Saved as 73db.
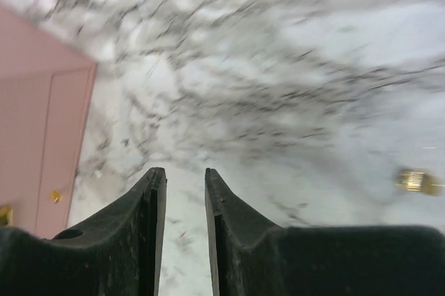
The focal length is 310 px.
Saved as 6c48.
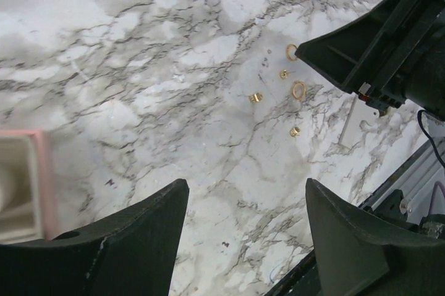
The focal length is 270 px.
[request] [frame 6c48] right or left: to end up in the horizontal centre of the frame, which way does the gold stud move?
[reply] left
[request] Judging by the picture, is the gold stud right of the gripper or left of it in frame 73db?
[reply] right
